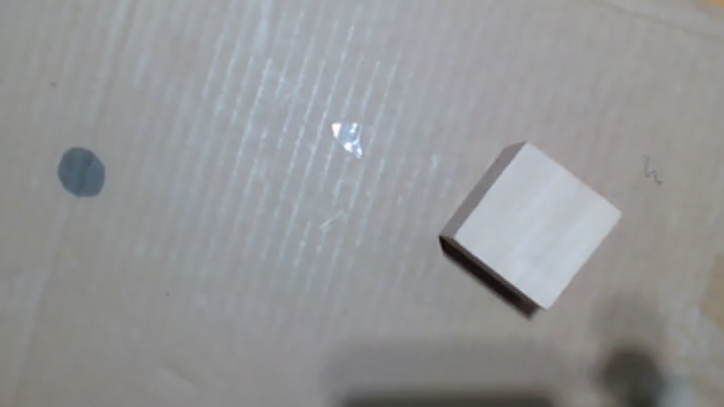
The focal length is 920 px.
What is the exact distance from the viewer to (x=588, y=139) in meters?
0.424

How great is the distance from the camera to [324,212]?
0.419 m

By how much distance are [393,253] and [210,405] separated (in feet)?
0.358

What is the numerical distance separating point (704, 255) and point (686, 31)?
0.333 feet

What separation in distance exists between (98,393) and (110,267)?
0.058 metres

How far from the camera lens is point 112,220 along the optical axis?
415 millimetres

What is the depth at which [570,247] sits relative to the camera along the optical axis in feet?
1.209

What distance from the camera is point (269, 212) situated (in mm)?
418

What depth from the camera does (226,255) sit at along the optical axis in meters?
0.417

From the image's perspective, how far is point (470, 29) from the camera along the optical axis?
0.424 m

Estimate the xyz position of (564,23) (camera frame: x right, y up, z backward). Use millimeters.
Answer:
(91, 81, -425)

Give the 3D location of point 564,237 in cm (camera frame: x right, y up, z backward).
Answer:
(8.0, -1.3, -36.8)

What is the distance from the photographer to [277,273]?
0.417m

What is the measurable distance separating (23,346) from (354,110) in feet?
0.608

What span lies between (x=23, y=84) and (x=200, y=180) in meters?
0.091

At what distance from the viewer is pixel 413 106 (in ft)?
1.383

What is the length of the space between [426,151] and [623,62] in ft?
0.320

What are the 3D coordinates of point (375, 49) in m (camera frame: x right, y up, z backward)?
(0.006, 0.070, -0.422)
